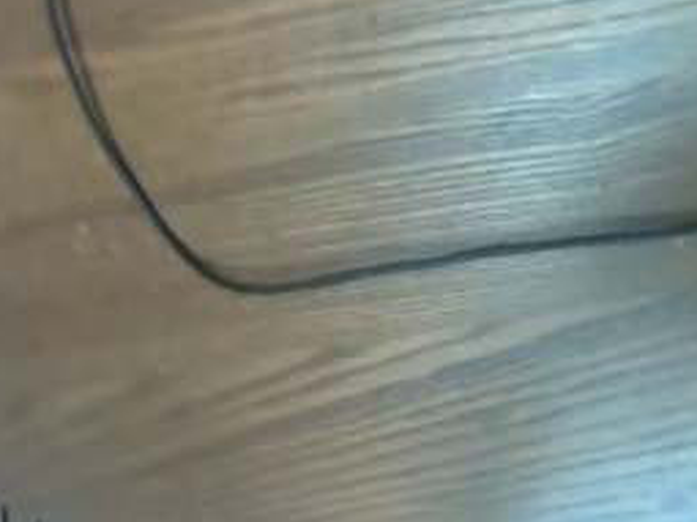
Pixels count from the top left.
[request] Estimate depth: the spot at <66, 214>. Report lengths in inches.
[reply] 18.2 in
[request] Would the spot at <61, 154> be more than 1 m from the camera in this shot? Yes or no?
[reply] No
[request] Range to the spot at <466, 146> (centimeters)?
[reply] 38.5 cm
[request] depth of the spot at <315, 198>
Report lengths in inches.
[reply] 16.3 in
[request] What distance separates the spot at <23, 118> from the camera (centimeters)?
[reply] 45.8 cm
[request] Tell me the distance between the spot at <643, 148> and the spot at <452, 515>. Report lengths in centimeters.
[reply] 19.5 cm
